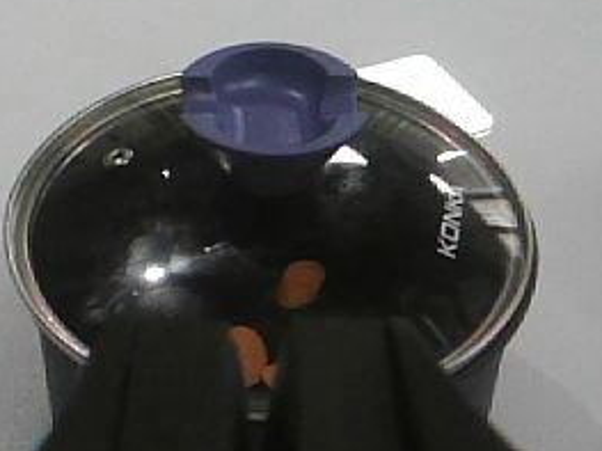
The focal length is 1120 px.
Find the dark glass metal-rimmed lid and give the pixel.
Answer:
(278,218)

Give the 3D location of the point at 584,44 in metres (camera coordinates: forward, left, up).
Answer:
(0.646, -0.162, 0.103)

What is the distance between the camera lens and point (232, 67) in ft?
1.207

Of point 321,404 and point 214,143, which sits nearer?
point 321,404

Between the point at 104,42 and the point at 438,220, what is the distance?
0.314m

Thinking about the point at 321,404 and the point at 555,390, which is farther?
the point at 555,390

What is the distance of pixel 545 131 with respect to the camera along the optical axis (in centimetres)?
57.6

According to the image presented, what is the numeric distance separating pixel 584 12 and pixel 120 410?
62.3 cm

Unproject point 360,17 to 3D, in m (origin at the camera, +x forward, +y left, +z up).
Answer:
(0.660, -0.035, 0.123)

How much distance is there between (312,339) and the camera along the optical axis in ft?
0.368

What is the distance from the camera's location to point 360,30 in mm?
646

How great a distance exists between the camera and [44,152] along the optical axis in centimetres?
40.0

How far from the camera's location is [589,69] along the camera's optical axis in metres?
0.624

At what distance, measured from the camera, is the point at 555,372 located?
451 mm

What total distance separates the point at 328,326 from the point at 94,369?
2.4 cm

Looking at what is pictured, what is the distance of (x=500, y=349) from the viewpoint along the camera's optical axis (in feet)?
1.174
